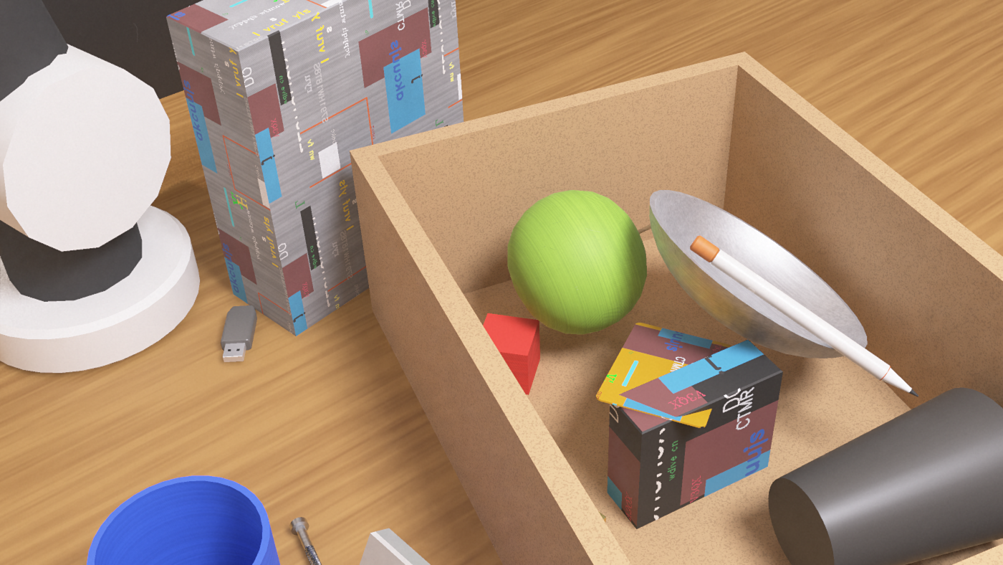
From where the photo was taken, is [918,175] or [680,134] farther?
[918,175]

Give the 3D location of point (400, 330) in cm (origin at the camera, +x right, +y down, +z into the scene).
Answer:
(-5.8, 2.7, 65.7)

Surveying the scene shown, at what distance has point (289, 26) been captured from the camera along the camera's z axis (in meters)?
0.61

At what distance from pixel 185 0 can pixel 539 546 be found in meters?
0.61

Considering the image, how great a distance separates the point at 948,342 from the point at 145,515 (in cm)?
40.3

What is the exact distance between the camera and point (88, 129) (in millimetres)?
625

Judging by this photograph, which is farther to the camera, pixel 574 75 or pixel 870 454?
pixel 574 75

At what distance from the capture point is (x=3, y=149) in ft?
1.94

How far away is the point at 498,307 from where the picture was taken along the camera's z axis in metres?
0.72

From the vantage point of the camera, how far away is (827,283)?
0.69 meters

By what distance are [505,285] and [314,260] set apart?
0.12 m

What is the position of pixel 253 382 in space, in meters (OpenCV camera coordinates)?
(-0.147, 0.059, 0.683)

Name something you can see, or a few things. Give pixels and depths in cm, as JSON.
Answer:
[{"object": "pen", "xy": [798, 313], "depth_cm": 56.1}]

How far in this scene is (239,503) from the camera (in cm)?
50.0

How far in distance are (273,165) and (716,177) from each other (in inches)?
11.63

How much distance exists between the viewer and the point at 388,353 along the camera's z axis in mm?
698

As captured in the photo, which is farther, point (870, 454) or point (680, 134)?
point (680, 134)

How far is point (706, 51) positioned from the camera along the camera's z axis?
3.197 ft
